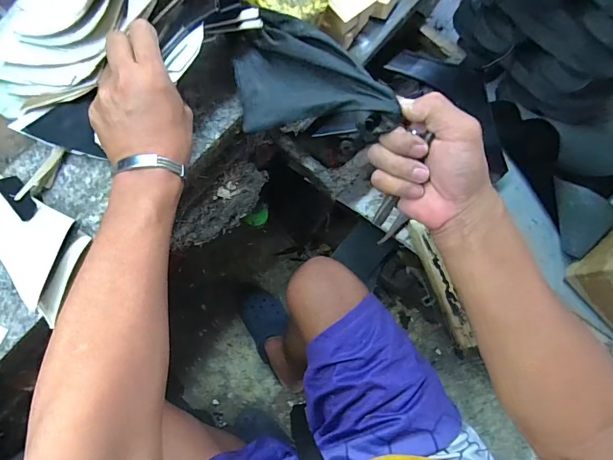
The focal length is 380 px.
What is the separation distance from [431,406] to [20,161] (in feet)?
1.93

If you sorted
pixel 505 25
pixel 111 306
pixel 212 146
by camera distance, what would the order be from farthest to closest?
pixel 505 25, pixel 212 146, pixel 111 306

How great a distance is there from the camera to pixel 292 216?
108.4 cm

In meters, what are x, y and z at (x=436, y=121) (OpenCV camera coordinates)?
(0.111, -0.094, 0.357)

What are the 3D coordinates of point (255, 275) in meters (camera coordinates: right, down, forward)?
(-0.151, 0.132, 1.079)

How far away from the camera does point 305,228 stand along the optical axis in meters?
1.08

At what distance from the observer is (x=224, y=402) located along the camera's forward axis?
983 mm

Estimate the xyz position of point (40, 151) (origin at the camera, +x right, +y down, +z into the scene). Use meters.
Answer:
(-0.305, -0.090, 0.416)

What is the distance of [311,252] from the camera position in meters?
1.08

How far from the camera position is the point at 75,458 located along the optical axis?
185mm

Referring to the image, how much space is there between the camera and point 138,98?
32.7 cm

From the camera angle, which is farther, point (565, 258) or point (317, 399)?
point (565, 258)

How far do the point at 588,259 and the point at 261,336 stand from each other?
2.214 ft

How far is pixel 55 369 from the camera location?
0.21m

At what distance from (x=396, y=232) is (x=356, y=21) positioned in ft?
1.01

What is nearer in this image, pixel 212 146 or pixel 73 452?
pixel 73 452

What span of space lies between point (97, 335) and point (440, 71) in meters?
0.58

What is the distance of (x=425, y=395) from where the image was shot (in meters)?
0.51

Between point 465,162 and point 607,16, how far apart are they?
0.33 m

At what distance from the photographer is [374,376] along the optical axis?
0.50m

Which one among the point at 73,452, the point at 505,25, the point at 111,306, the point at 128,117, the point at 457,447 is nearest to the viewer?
the point at 73,452

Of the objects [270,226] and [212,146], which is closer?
[212,146]

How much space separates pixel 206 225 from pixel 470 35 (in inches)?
20.12
